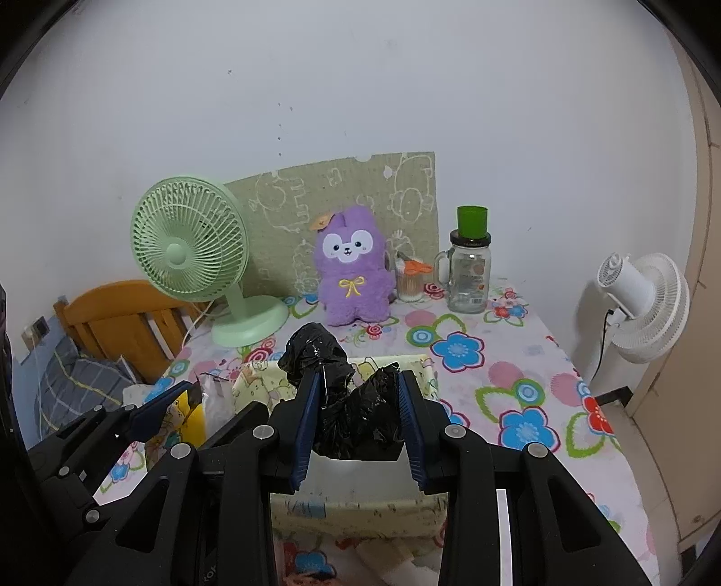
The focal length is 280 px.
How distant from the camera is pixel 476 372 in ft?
1.17

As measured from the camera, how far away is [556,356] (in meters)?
0.34

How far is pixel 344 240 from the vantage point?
48.8cm

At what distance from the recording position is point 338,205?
533 millimetres

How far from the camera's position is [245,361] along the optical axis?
0.45m

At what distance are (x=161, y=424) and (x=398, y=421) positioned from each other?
0.439 feet

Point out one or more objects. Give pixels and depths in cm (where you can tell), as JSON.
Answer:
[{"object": "crumpled black plastic bag", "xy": [352, 406], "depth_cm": 11.8}, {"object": "white standing fan", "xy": [640, 311]}]

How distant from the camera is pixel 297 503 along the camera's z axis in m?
0.15

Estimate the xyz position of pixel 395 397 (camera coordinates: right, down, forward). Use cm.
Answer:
(1.6, 3.7, 11.2)

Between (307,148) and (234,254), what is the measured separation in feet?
0.86

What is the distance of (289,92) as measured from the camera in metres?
0.41

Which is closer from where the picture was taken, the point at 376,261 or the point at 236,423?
the point at 236,423

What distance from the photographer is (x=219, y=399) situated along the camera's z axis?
127 mm

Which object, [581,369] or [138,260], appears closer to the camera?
[138,260]

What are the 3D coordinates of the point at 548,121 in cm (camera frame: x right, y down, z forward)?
(41.0, -40.6, 39.0)

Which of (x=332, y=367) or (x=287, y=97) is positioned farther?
(x=287, y=97)

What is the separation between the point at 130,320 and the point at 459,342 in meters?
0.92

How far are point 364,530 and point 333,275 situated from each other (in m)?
0.39
